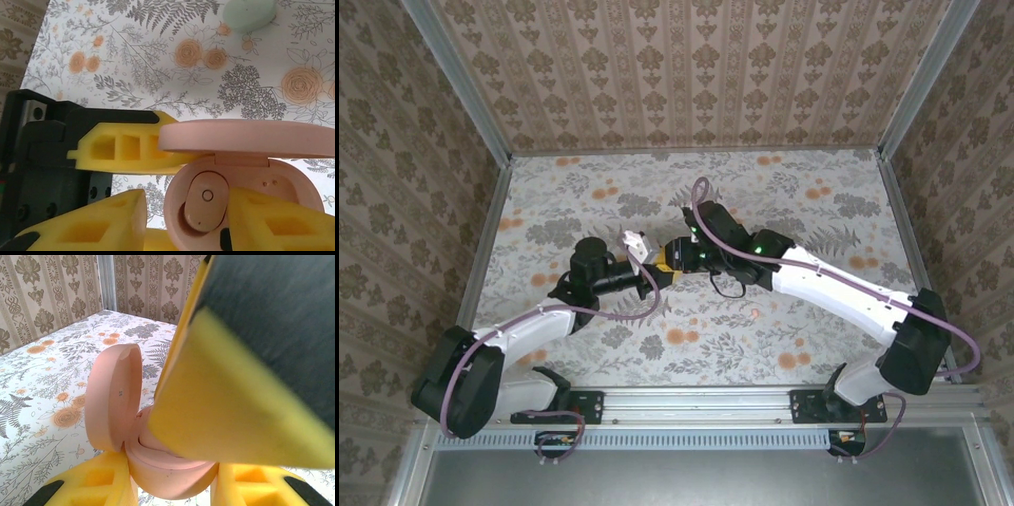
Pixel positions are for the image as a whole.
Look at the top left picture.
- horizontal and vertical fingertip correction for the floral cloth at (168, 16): 2 cm left, 2 cm up.
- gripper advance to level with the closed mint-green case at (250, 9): 24 cm.
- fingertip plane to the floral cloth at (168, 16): 33 cm.
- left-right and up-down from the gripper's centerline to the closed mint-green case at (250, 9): 7 cm right, 4 cm up.
